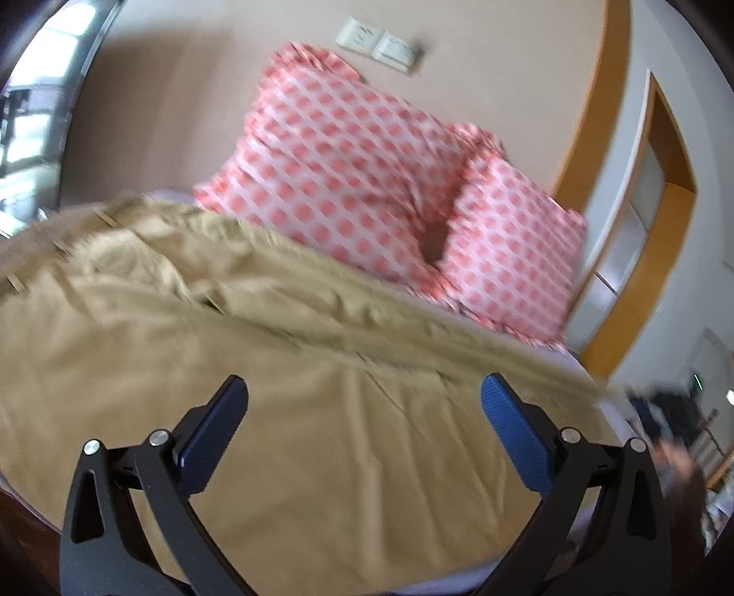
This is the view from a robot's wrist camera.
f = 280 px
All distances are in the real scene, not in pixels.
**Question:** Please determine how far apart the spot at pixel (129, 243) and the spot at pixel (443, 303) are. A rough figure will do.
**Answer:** I get 50 cm.

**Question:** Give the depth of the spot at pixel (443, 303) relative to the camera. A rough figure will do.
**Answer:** The camera is 52 cm from the spot at pixel (443, 303).

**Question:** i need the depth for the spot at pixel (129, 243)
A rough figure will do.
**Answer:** Maybe 21 cm.

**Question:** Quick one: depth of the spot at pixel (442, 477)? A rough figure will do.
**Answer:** The spot at pixel (442, 477) sits about 18 cm away.

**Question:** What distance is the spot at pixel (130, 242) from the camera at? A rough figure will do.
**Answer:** The depth is 21 cm.

